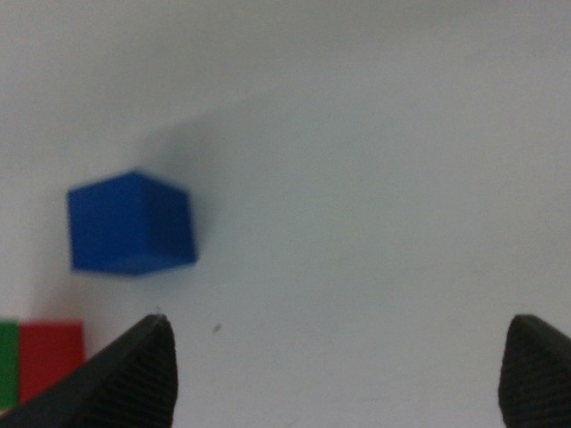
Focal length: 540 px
Depth-wise, of point [102, 74] and point [484, 23], the nearer is point [484, 23].
The blue cube at [129, 222] lies at roughly 30.0 cm from the camera.
Point [318, 195] sits 31.8 cm from the camera.
The range offset of point [2, 284] beyond point [256, 291] is 7.3 cm.
The 3D distance between point [102, 74] and the blue cube at [129, 222] comes to 16.4 cm.
